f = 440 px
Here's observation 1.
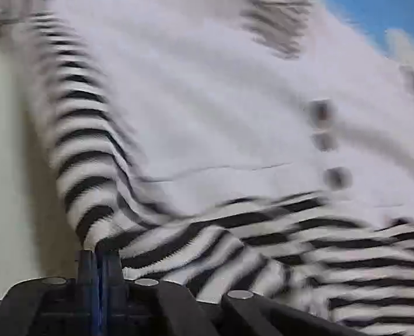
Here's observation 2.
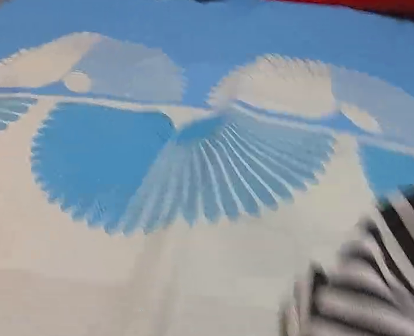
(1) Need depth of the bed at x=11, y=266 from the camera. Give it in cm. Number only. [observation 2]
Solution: 27.4
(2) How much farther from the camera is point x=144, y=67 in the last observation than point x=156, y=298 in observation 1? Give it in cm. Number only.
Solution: 39.7
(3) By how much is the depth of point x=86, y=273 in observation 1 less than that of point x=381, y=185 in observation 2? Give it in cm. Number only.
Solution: 23.0
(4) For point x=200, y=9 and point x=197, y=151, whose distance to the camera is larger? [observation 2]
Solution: point x=200, y=9
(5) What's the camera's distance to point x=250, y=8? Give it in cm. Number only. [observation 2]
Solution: 68.5
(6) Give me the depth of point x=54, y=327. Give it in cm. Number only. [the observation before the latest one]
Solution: 9.2
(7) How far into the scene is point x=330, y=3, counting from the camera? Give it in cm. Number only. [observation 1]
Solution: 61.1
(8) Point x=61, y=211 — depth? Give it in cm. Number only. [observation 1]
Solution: 22.6
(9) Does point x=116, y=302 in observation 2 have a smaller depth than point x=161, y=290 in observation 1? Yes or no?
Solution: No
